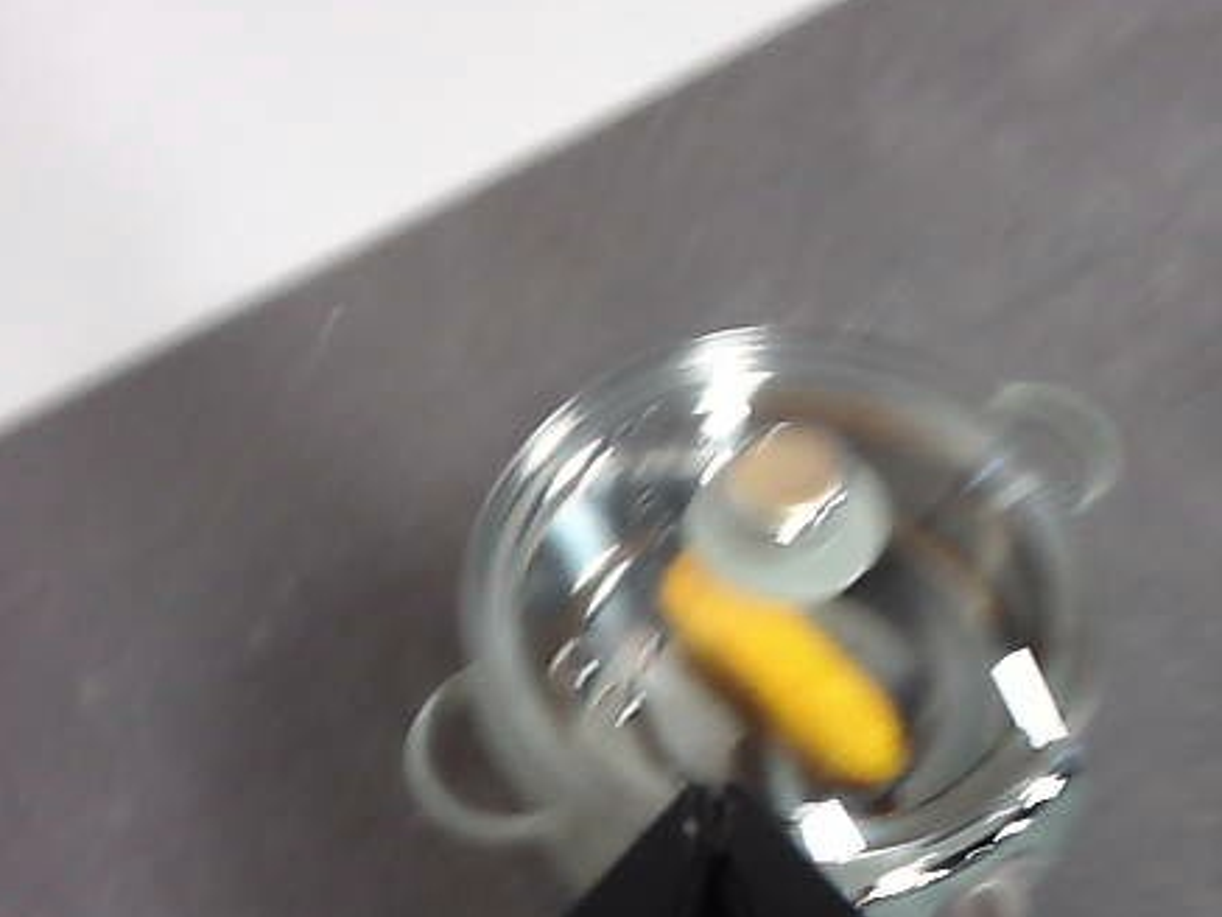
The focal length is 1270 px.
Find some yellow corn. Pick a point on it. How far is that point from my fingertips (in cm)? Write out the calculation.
Where the fingertips would meet: at (710, 828), depth ≈ 13.3 cm
Yellow corn: at (781, 677), depth ≈ 49.1 cm
Forward = object depth − fingertip depth = 49.1 − 13.3 = 35.8 cm
Right of the fingertips ≈ 2.7 cm
Down from the fingertips ≈ 1.4 cm
Distance = √(forward² + right² + down²) = √(35.8² + 2.7² + 1.4²) = 35.9 cm
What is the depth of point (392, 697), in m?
0.617
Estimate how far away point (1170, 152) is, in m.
0.802
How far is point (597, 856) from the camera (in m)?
0.454
